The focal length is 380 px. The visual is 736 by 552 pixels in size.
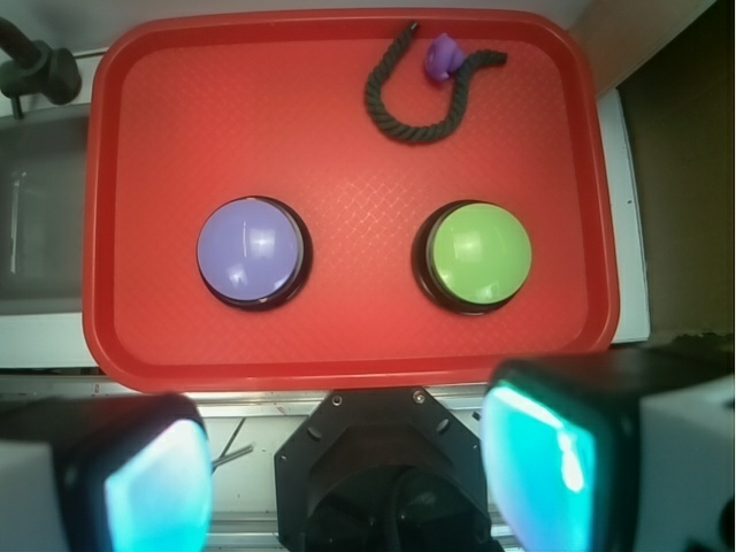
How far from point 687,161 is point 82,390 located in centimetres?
50.6

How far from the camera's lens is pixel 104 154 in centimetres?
28.9

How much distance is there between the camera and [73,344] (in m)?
0.297

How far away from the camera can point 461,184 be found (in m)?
0.306

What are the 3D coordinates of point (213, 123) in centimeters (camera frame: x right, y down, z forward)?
(-11.1, -12.9, 30.4)

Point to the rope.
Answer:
[415, 135]

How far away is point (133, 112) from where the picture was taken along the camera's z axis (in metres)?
0.303

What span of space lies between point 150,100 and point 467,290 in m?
0.297

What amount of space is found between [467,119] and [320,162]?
0.128m

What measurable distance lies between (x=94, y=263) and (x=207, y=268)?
9.3 cm

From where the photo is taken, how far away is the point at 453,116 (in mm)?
302

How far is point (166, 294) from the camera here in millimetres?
291

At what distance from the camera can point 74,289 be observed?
0.986 ft

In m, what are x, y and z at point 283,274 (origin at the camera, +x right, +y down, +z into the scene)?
(-0.047, -0.005, 0.269)

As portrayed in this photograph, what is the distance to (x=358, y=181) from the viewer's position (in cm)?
30.3
